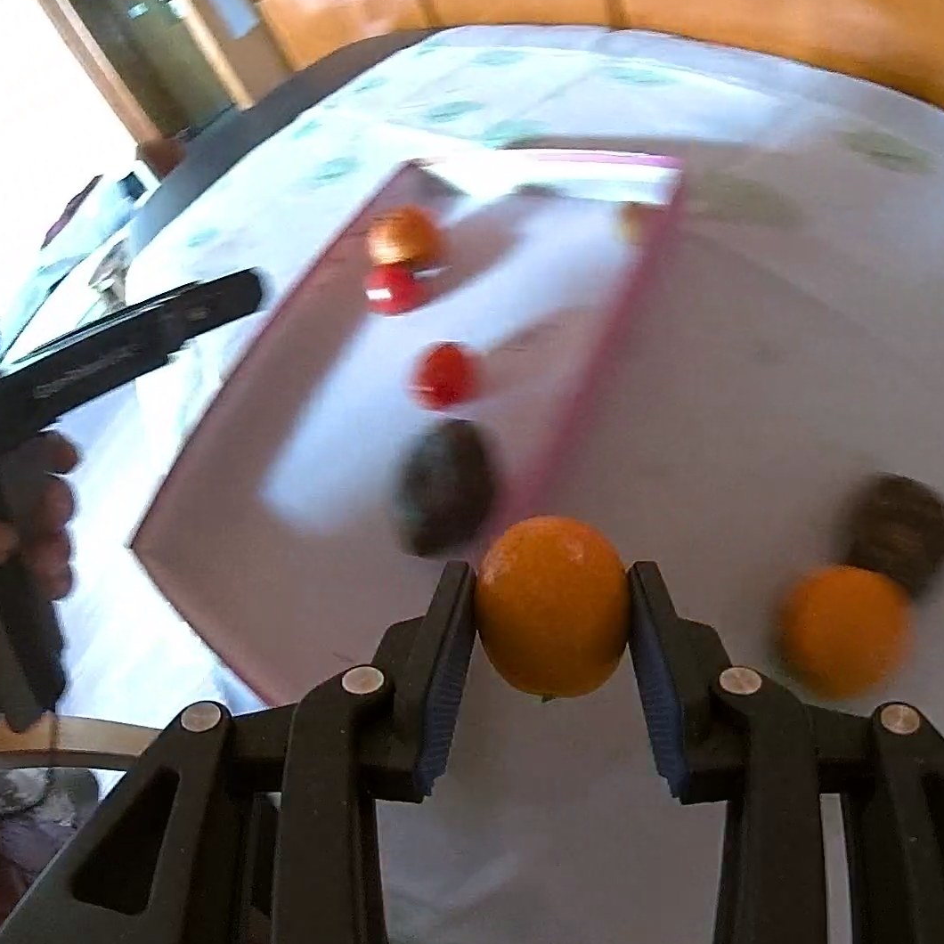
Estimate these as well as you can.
1. Turn the image a quarter turn anticlockwise: which of the red tomato seen at (444, 377) or the orange seen at (553, 590) is then nearer the right-hand edge?
the orange
2. Scanning this photo from bottom to top, which of the orange seen at (553, 590) or the red tomato seen at (444, 377) do you reach last?
the red tomato
3. Cutting a taut straight cable from the camera to each object, which object, the red tomato seen at (444, 377) or the orange seen at (553, 590), gets the shorter cable?
the orange
4. In a camera frame with z pointing forward, is the z-offset from the orange seen at (553, 590) to the red tomato seen at (444, 377) negative or positive?
positive
